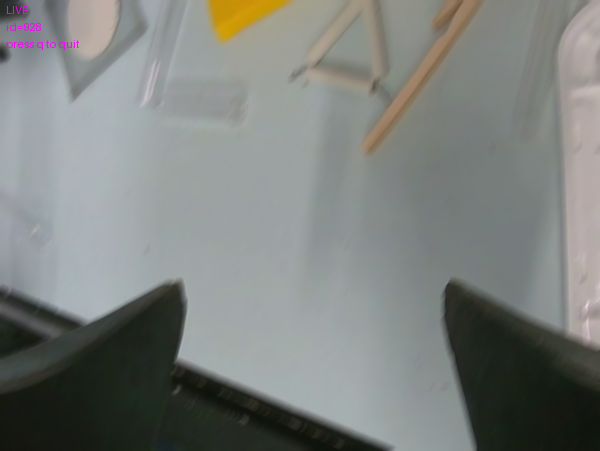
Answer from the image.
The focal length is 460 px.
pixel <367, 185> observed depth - 32.1 cm.
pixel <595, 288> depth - 24.4 cm.
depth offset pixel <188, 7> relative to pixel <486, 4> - 12.8 cm.
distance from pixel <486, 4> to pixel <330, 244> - 18.4 cm.
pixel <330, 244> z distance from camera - 33.6 cm.
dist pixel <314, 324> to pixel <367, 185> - 11.0 cm.
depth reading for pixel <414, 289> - 30.3 cm.
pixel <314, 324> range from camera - 34.3 cm.
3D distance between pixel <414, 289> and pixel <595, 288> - 10.5 cm.
